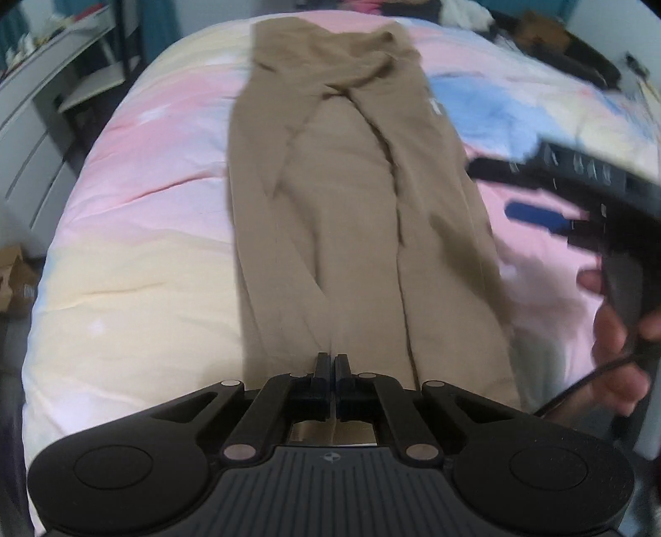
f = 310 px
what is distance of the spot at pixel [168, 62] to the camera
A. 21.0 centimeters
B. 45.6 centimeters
B.
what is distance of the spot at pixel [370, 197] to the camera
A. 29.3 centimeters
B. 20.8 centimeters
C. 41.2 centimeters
A.
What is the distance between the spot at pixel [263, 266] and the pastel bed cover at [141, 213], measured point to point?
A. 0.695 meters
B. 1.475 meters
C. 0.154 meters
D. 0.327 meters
C.
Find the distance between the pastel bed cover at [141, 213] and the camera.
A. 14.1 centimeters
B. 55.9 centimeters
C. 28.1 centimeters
C.
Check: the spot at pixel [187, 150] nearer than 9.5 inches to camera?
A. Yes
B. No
B.
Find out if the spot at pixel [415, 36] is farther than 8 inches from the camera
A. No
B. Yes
B.
